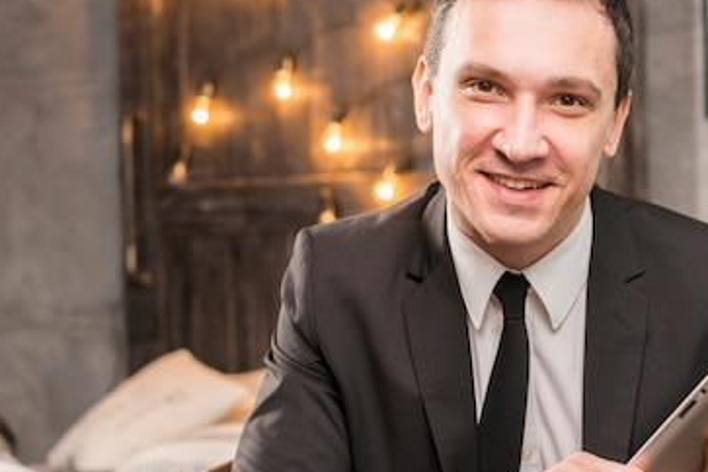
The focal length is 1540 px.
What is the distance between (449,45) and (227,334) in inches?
123

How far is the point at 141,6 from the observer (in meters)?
5.06

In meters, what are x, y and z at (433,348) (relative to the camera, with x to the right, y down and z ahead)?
(0.10, 0.14, 1.88)

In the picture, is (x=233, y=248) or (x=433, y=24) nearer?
(x=433, y=24)

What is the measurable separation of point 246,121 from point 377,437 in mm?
3142

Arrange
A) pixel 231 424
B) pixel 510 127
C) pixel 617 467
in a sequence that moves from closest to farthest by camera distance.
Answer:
pixel 617 467, pixel 510 127, pixel 231 424

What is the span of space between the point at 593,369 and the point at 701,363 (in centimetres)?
13

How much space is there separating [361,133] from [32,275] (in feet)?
4.57

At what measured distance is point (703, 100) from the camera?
430 centimetres

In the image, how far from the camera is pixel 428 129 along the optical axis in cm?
205

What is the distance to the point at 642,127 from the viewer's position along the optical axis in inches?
169

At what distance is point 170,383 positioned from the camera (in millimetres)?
4179

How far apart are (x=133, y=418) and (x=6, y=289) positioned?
1515mm

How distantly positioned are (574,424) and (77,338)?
3.65m

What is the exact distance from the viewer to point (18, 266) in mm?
5426

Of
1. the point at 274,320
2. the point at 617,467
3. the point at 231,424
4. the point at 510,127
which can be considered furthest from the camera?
the point at 274,320

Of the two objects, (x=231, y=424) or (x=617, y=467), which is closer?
(x=617, y=467)

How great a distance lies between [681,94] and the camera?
14.2 ft

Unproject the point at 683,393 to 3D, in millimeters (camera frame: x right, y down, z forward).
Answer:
(396, 189, 1836)

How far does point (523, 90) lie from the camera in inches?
71.5

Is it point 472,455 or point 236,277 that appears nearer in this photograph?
point 472,455

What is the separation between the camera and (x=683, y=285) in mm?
1885

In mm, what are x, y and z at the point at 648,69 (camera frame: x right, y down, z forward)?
(832, -472, 4345)
